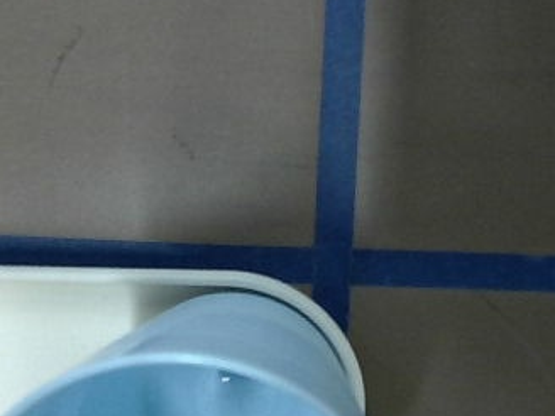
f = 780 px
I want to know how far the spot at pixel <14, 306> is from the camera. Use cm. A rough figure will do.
21 cm
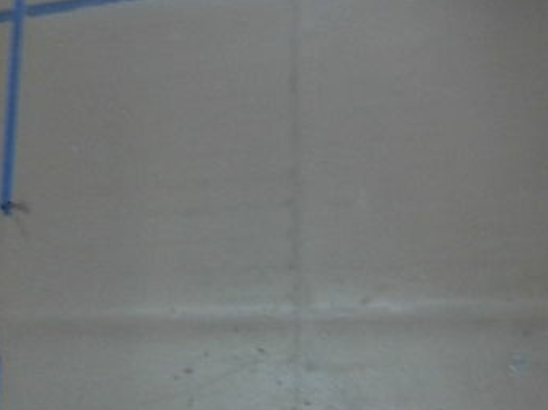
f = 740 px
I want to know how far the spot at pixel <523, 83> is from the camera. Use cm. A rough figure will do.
46 cm
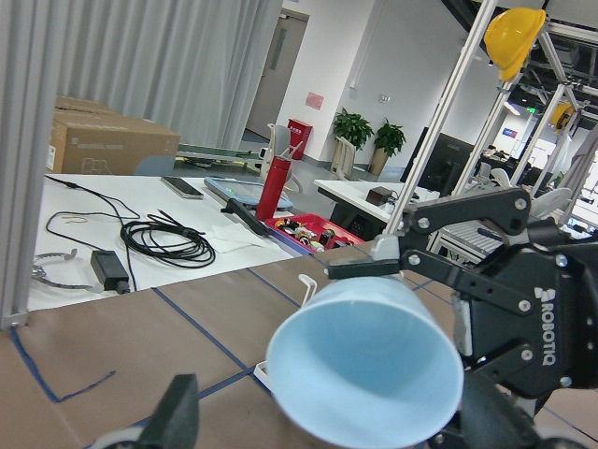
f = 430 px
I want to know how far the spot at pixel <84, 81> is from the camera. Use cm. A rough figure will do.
335 cm
